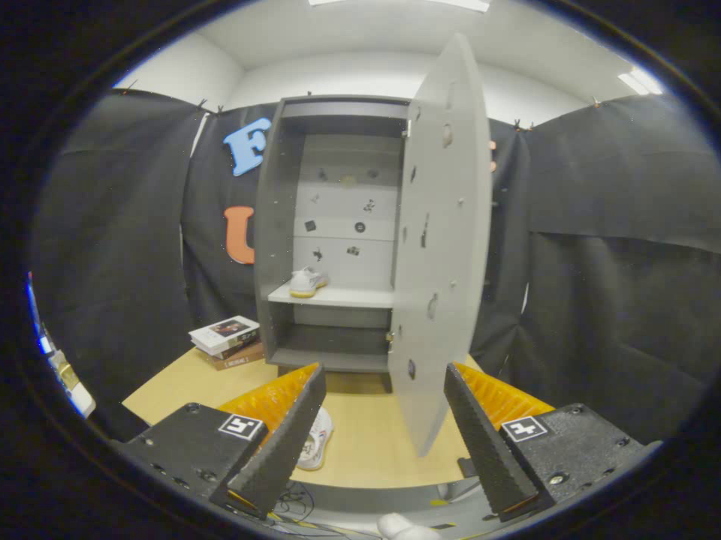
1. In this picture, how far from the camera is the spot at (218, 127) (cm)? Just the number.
91.0
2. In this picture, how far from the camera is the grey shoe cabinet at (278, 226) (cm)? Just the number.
66.8
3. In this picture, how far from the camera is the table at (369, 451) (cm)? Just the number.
39.2
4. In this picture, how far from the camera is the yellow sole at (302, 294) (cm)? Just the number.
59.1
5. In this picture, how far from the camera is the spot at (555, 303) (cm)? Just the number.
83.9
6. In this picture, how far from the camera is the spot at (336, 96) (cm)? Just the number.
51.5
